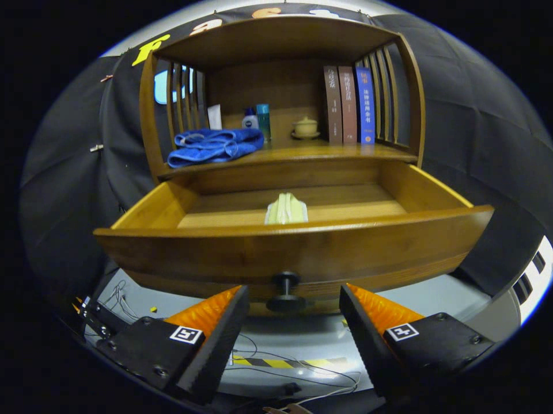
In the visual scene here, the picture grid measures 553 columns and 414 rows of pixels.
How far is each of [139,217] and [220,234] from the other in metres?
0.220

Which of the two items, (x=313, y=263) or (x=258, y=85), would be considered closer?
(x=313, y=263)

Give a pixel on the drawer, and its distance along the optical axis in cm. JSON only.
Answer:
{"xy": [295, 247], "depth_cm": 14.5}

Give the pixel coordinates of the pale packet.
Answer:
(286, 209)

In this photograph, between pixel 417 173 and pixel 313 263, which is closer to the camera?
pixel 313 263

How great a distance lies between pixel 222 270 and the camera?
0.164m

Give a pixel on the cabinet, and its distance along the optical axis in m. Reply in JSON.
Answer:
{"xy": [284, 87], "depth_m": 0.506}

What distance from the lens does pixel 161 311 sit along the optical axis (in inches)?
28.14

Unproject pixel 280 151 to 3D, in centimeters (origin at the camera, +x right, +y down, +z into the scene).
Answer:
(0.7, -13.4, 38.0)

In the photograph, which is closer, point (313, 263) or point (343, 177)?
point (313, 263)

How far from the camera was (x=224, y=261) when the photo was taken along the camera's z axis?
15.7 cm

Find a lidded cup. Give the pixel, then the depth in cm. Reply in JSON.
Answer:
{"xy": [305, 127], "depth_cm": 49.4}

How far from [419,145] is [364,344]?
368mm

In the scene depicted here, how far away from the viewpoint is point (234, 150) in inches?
13.07

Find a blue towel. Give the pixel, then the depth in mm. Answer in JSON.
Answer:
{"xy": [213, 145], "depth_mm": 352}

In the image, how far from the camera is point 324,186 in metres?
0.461

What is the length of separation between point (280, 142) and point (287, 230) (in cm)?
44.5

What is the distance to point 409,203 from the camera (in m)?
0.305

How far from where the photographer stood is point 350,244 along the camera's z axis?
0.142m

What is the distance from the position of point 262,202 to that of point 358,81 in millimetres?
424

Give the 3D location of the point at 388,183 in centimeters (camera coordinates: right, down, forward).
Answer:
(26.5, -6.7, 39.1)

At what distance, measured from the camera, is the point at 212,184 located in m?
0.476

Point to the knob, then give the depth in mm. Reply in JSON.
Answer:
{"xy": [286, 290], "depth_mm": 145}
